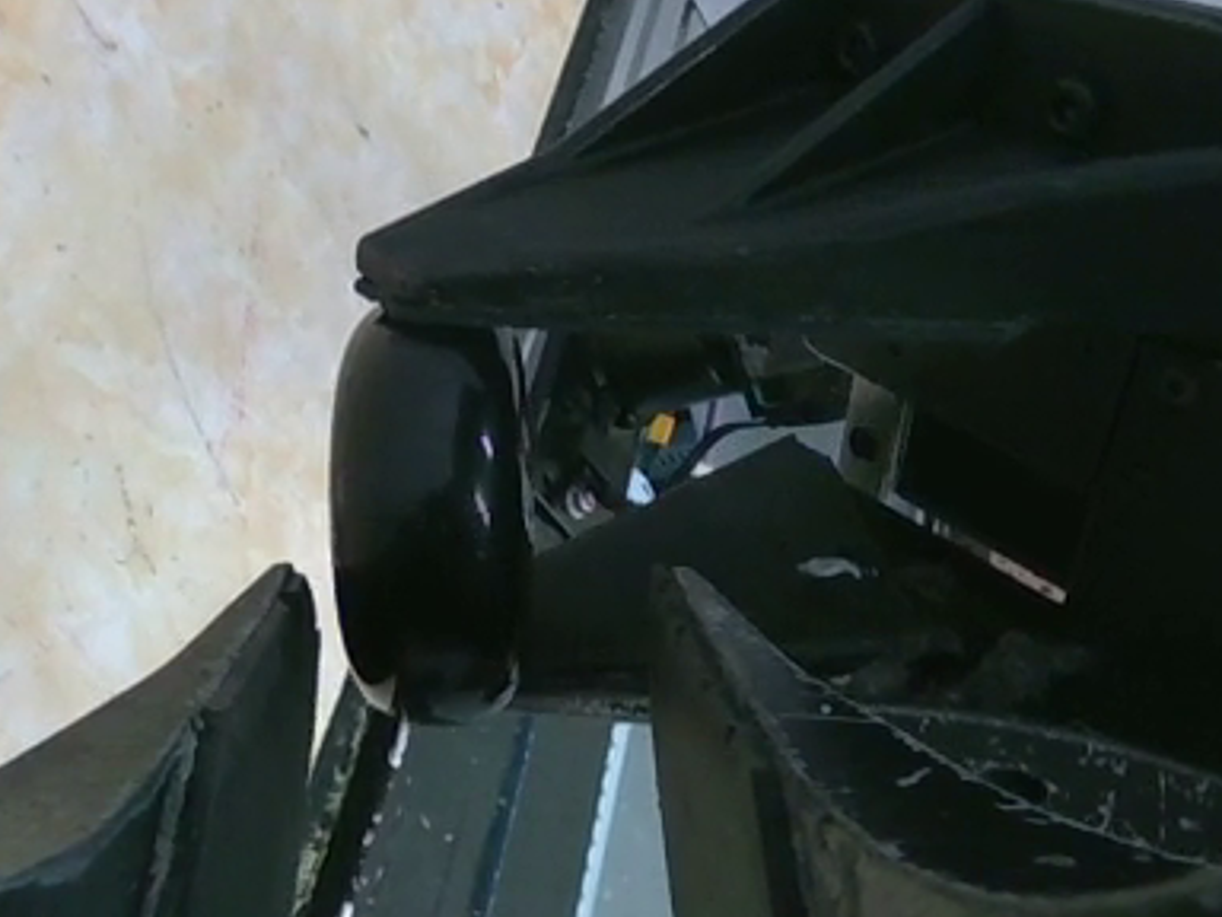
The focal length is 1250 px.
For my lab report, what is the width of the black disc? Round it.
2 cm
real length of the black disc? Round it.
4 cm
